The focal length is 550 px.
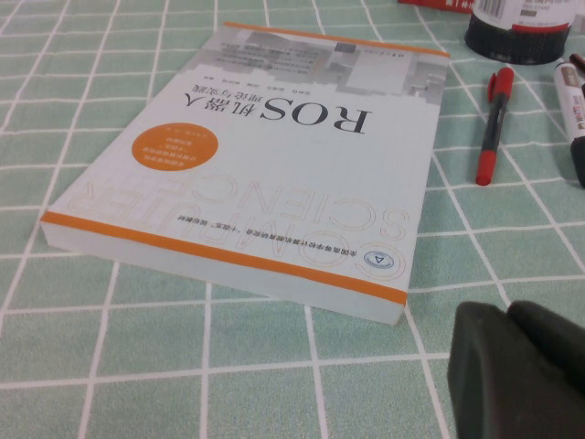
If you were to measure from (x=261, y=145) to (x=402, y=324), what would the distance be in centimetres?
14.2

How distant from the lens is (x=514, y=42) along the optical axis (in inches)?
17.89

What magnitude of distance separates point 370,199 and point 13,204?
0.209 metres

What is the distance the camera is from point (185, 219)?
0.957 feet

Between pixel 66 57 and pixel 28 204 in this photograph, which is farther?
pixel 66 57

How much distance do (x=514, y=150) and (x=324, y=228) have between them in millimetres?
163

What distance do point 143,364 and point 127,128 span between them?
167 millimetres

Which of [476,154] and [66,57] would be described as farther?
[66,57]

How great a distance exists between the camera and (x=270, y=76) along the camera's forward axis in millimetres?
406

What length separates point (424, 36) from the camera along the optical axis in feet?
1.653

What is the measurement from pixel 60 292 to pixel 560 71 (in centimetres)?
37.9

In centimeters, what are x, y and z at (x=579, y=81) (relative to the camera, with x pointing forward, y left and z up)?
(40.9, -21.5, 10.6)

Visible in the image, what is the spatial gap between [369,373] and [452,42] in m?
0.354

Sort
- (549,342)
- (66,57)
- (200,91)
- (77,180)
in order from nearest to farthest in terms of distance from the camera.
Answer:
(549,342) → (77,180) → (200,91) → (66,57)

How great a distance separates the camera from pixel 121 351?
25.3cm

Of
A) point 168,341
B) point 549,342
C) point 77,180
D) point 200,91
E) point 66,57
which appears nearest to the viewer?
point 549,342

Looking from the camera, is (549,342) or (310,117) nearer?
(549,342)

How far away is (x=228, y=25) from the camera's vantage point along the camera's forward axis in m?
0.470

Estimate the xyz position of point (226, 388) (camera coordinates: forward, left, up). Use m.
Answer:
(0.240, 0.026, -0.070)

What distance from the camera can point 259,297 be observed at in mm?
277

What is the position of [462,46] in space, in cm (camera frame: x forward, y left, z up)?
(48.7, -15.3, 15.8)

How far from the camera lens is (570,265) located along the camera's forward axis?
0.964 ft

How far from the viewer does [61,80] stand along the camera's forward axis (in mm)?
441
